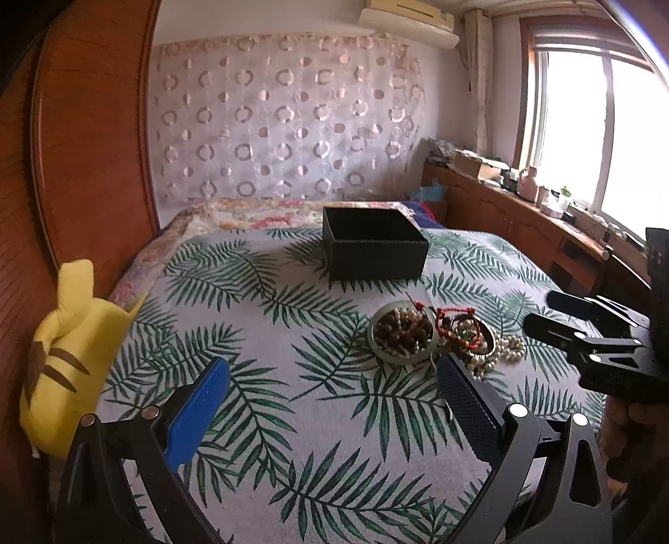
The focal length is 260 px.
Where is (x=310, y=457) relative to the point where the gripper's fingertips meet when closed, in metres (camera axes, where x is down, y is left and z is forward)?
(0.089, 0.017, 0.024)

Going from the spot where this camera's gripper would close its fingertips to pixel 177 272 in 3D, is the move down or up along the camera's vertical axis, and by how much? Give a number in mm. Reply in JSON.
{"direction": "up", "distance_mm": 53}

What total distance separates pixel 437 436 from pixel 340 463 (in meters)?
0.08

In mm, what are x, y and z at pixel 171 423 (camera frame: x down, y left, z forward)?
(44, 52, 61)

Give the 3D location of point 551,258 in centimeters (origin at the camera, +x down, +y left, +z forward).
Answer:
(-14.4, -118.5, 103.0)

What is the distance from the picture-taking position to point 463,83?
1.67m

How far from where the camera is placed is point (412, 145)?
2.00 meters

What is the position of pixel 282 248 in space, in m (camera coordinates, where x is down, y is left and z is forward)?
(-0.057, 0.081, 0.397)

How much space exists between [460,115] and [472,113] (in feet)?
0.69

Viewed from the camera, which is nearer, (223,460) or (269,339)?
(223,460)

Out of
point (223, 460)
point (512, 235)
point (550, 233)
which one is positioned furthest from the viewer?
point (512, 235)

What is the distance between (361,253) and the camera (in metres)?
0.31

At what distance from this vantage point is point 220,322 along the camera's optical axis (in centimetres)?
25.8

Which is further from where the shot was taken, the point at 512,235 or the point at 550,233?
the point at 512,235

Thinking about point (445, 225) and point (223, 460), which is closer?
point (223, 460)

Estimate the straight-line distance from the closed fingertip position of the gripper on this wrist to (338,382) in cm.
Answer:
9.5

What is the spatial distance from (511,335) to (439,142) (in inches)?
89.58

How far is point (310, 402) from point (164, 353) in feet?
0.51

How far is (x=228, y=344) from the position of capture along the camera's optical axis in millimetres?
236

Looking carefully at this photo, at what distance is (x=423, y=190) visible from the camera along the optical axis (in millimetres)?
1821

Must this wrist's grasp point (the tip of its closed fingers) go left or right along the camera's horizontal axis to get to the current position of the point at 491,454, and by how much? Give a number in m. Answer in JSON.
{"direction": "right", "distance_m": 0.050}

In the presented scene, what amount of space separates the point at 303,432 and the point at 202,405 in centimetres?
11.6

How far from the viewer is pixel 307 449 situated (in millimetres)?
160

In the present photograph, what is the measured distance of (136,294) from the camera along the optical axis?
1.959ft

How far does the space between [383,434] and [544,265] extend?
4.849ft

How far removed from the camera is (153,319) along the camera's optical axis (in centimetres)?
24.9

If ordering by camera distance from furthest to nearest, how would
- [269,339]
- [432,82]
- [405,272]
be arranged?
[432,82] → [405,272] → [269,339]
